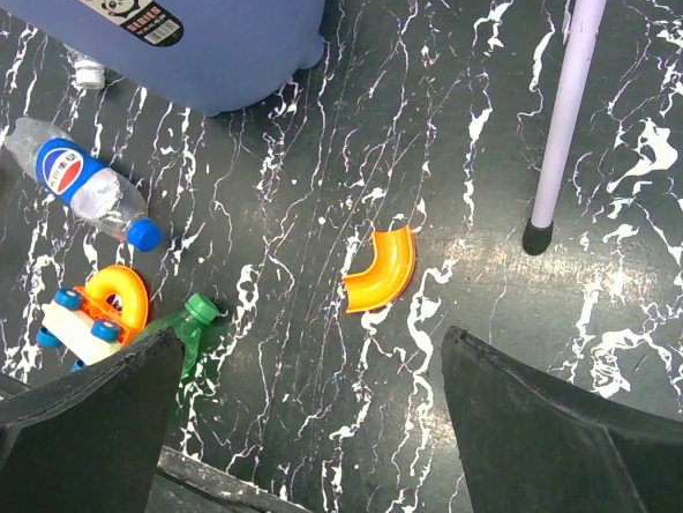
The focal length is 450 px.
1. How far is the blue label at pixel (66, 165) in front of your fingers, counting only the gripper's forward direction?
316 millimetres
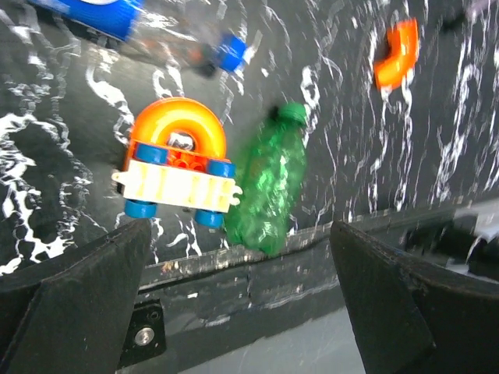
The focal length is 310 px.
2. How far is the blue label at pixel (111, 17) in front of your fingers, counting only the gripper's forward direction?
143 millimetres
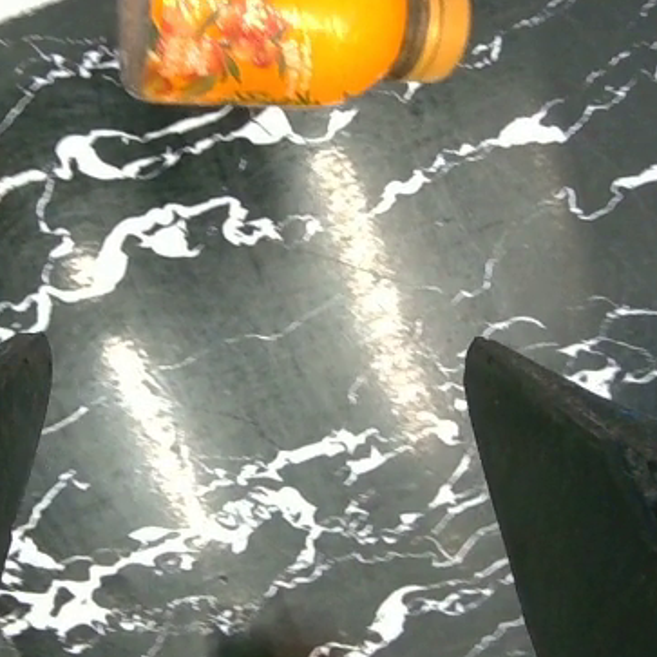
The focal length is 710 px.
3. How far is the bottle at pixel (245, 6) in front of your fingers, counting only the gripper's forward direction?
114 millimetres
